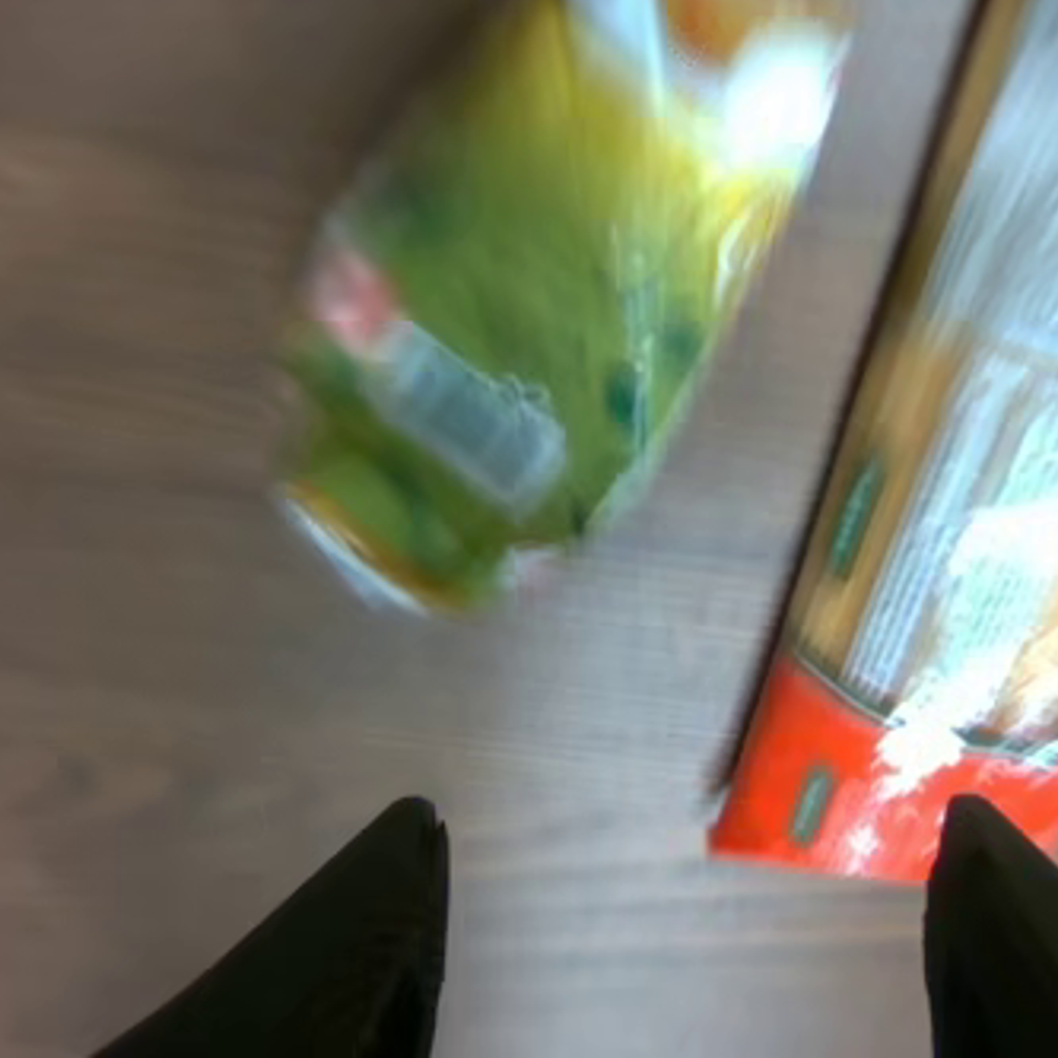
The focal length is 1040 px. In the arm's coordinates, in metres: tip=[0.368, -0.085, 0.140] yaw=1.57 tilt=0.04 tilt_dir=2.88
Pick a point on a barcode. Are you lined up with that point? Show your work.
Barcode: pixel (471, 417)
Going straight down, the gripper lands at: (663, 453)
Error right in the picture ≈ -0.034 m
Error up in the picture ≈ 0.006 m
Picture right, in the arm's axes = (cos(yaw), sin(yaw)) = (cos(1.57), sin(1.57)) = (0.001, 1.000)
Picture up, in the arm's axes = (-sin(yaw), cos(yaw)) = (-1.000, 0.001)
Move = error right * picture right + error up * picture up = -0.034 * (0.001, 1.000) + 0.006 * (-1.000, 0.001) = (-0.006, -0.034) m
New position = tip + move = (0.368, -0.085) + (-0.006, -0.034) = (0.362, -0.119) m
Length of the move = sqrt((-0.006)^2 + (-0.034)^2) = 0.035 m
Lined up (within 0.02 m)? 0.035 >= 0.02, so no
